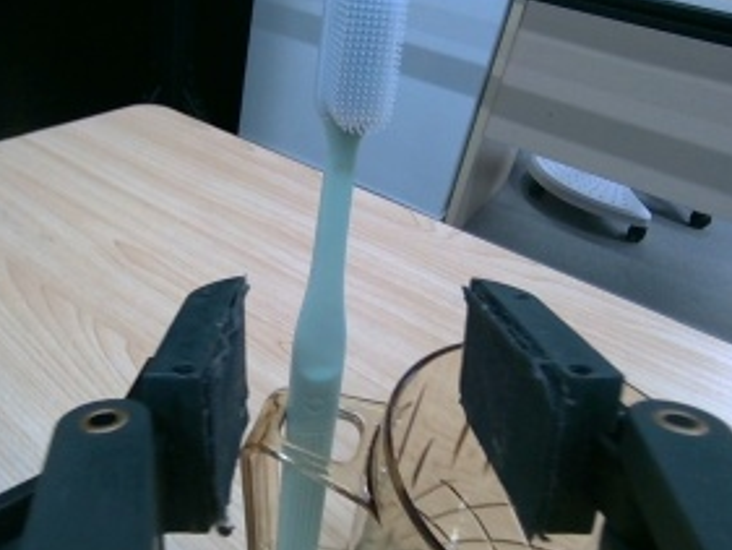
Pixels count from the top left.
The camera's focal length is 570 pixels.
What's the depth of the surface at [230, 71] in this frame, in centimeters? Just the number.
171
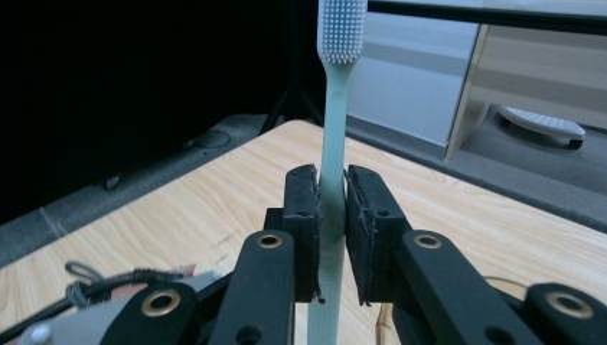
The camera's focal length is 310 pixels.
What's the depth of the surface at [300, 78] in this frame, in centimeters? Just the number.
158
